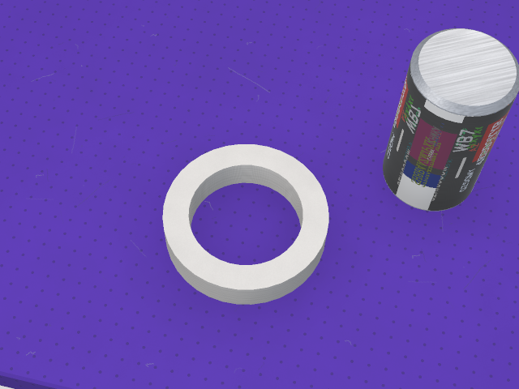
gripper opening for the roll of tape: 10.8 centimetres
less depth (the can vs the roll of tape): the can
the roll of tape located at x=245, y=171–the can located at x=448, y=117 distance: 15.5 centimetres
